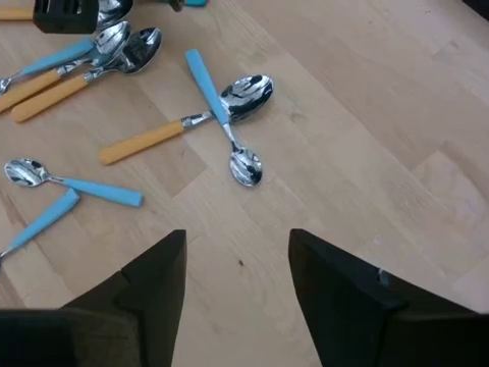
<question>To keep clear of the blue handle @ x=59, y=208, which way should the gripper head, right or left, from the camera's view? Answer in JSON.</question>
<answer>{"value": "right"}</answer>
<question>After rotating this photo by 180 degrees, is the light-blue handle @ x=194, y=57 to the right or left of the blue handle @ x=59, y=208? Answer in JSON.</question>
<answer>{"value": "left"}</answer>
